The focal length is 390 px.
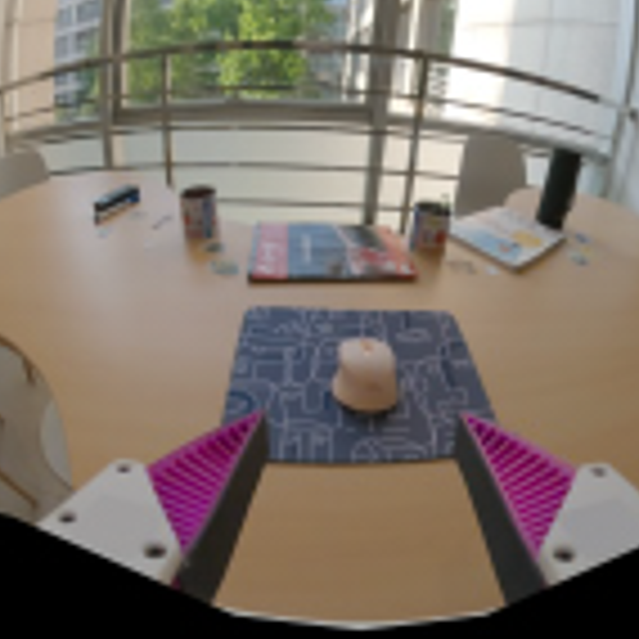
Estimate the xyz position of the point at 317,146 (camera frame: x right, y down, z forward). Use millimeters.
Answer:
(-25, -899, 1920)

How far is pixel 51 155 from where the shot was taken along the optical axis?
1930mm

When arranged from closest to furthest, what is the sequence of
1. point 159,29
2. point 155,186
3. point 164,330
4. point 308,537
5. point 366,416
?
point 308,537, point 366,416, point 164,330, point 155,186, point 159,29

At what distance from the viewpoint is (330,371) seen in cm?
47.3

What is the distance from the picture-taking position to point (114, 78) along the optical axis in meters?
1.675

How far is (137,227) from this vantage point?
2.531 ft

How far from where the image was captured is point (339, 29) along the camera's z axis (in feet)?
5.142

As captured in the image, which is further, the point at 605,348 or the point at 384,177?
the point at 384,177

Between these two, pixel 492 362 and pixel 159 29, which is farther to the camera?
pixel 159 29

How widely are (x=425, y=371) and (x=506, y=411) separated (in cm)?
11.3

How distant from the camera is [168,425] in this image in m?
0.398

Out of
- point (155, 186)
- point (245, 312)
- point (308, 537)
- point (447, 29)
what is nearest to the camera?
point (308, 537)

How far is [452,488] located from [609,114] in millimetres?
2536

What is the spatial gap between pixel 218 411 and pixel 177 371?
85mm

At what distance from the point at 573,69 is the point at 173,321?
307.2 centimetres

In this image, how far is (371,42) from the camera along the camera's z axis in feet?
5.231

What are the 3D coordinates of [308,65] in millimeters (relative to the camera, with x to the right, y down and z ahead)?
(-86, -1253, 1668)

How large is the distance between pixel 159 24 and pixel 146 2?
0.613ft

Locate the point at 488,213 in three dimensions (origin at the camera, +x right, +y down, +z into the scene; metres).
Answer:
(0.413, -0.255, 0.881)

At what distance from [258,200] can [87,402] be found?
71.20 inches

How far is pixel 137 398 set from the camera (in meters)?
0.422

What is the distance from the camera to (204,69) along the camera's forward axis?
1655 mm

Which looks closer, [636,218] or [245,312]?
[245,312]
